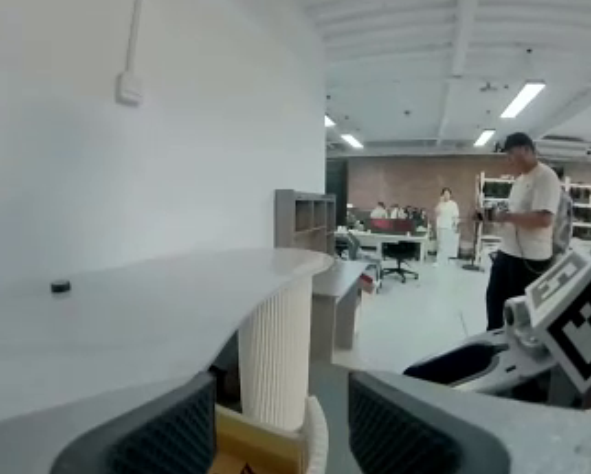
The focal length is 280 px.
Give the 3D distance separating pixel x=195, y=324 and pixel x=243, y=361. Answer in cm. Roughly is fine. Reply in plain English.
66cm or so.

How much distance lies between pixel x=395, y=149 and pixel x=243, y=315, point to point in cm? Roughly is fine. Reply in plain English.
Somewhere around 563cm.

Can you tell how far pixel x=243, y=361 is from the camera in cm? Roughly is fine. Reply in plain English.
Its depth is about 102cm.

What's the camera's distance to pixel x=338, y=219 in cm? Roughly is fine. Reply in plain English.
292cm.

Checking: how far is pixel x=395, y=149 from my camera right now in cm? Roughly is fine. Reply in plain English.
534cm or so.

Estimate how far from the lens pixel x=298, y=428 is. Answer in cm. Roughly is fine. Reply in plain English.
Approximately 106cm.

